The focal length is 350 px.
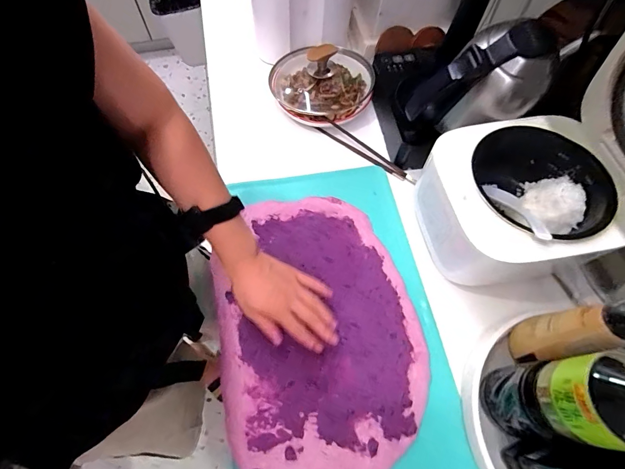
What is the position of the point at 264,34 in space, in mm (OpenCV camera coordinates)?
(-107, -436, 742)

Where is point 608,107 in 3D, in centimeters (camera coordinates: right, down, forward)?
(39.3, -17.0, 49.0)

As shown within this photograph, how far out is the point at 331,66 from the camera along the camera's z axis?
68.5cm

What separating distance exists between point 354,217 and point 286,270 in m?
0.177

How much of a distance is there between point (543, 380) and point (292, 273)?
30.1 centimetres

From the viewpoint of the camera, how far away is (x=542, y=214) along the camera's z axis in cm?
52.4

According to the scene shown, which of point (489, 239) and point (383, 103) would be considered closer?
point (489, 239)

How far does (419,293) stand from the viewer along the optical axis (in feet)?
1.850

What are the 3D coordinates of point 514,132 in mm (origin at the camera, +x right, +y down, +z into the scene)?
(310, -159, 559)

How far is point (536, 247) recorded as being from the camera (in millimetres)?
450

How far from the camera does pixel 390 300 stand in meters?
0.553

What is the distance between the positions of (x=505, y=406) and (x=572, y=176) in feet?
1.114

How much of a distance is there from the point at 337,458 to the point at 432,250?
1.058 feet

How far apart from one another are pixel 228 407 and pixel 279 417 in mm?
70

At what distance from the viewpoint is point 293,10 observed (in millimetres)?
692

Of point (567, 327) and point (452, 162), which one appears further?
point (452, 162)

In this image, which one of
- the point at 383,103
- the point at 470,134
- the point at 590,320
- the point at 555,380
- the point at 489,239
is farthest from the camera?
the point at 383,103

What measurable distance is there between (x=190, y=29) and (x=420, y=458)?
1.180 meters

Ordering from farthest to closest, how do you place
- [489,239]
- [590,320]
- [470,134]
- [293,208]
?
[293,208]
[470,134]
[489,239]
[590,320]

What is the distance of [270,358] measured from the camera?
20.06 inches

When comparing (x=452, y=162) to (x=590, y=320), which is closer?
(x=590, y=320)

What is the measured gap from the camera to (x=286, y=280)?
484 millimetres

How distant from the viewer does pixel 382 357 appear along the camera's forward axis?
0.518m
